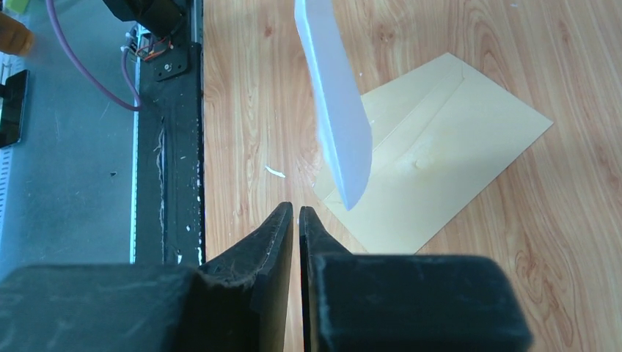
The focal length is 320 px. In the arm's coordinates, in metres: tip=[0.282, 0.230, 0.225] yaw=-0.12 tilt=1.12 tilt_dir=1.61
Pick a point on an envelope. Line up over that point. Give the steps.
Envelope: at (454, 127)
Spot straight below the gripper: (366, 230)
Gap right in the image ≈ 0.098 m
Gap up in the image ≈ 0.105 m
Image right, in the arm's axes = (cos(yaw), sin(yaw)) = (cos(-0.12), sin(-0.12)) = (0.993, -0.120)
Image up, in the arm's axes = (-sin(yaw), cos(yaw)) = (0.120, 0.993)
Move = gap right * image right + gap up * image up = 0.098 * (0.993, -0.120) + 0.105 * (0.120, 0.993) = (0.110, 0.093) m
New position = tip + move = (0.282, 0.230) + (0.110, 0.093) = (0.392, 0.323) m
Distance to move = sqrt(0.110^2 + 0.093^2) = 0.144 m
Lined up already (within 0.02 m)? 0.144 >= 0.02, so no
